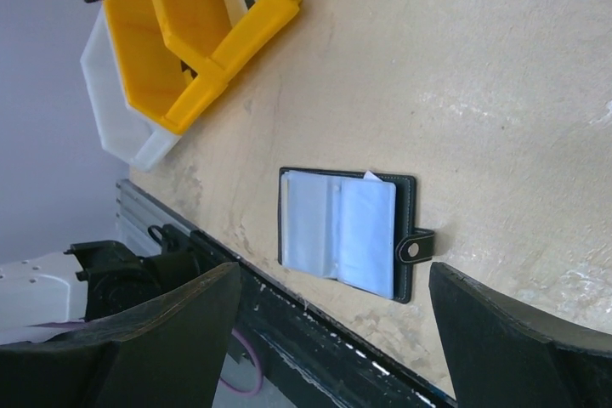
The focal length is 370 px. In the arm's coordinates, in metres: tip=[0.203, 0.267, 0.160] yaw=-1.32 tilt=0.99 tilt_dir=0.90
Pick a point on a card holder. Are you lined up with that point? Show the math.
Card holder: at (411, 241)
Spot straight below the gripper: (478, 233)
Error right in the image ≈ -0.030 m
Error up in the image ≈ -0.005 m
Image right, in the arm's axes = (cos(yaw), sin(yaw)) = (cos(-1.32), sin(-1.32)) = (0.248, -0.969)
Image up, in the arm's axes = (-sin(yaw), cos(yaw)) = (0.969, 0.248)
Move = error right × image right + error up × image up = -0.030 × (0.248, -0.969) + (-0.005) × (0.969, 0.248) = (-0.012, 0.028) m
Goal = tip + move = (0.203, 0.267) + (-0.012, 0.028) = (0.191, 0.295) m
Distance to move = √((-0.012)² + 0.028²) = 0.030 m
Lined up (within 0.02 m)? 0.030 ≥ 0.02, so no
